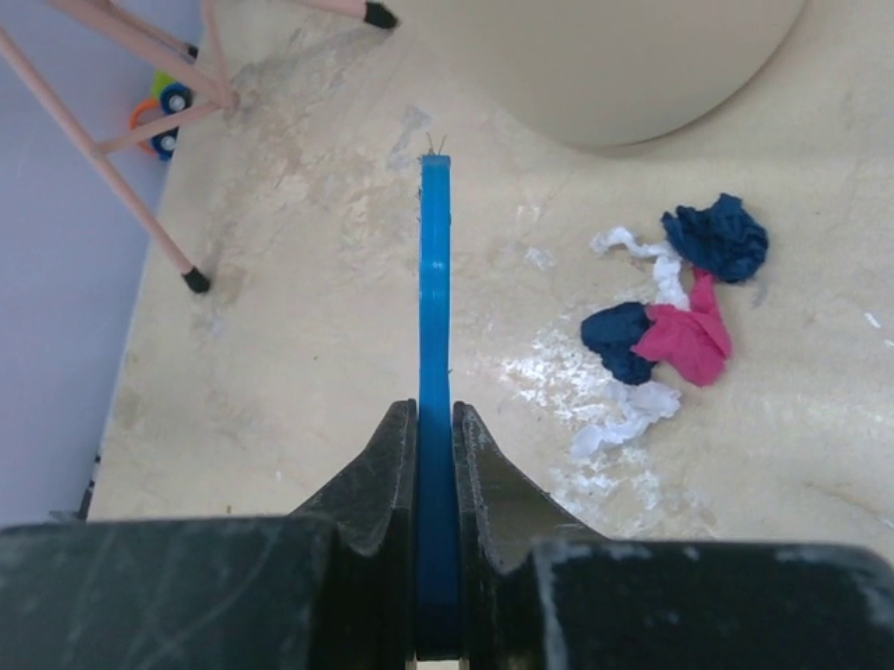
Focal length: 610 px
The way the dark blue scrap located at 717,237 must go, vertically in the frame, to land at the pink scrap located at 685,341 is down.
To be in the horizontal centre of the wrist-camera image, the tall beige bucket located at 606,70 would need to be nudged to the left.
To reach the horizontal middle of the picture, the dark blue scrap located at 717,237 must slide left.
